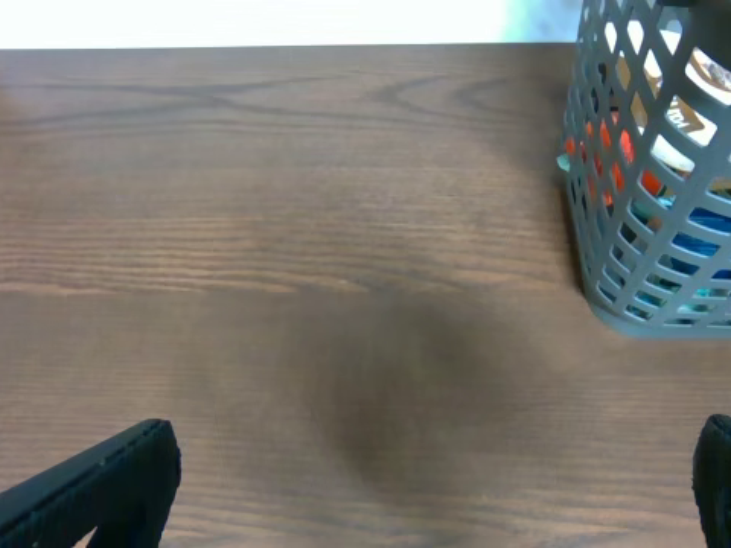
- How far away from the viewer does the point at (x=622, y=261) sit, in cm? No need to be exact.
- From where the picture was taken, the point at (x=622, y=261) is about 30 cm away.
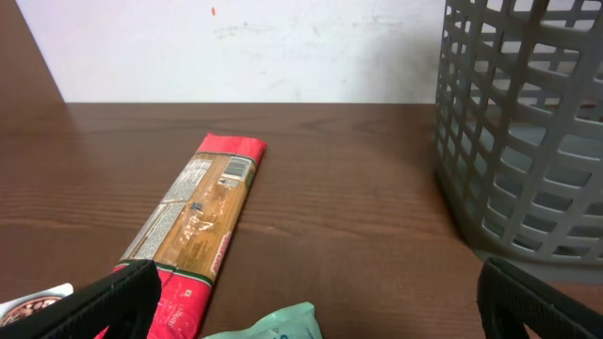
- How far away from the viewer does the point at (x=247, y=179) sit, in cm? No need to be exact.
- From where the picture was taken, the point at (x=247, y=179) is about 38 cm away.
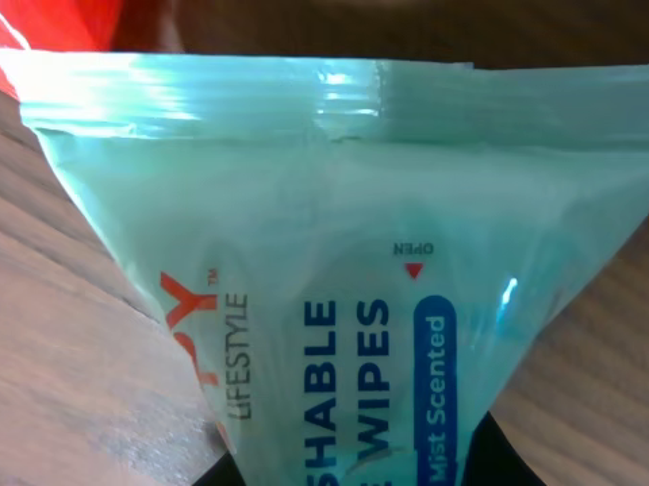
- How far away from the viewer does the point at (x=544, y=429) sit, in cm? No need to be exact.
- From where the picture was taken, the point at (x=544, y=429) is about 10 cm away.
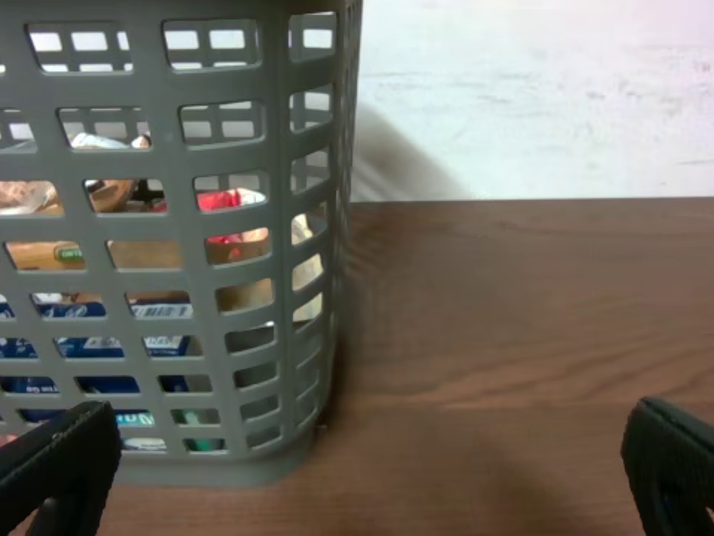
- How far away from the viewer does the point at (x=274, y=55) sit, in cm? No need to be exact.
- From where the picture was taken, the point at (x=274, y=55) is about 14 cm away.
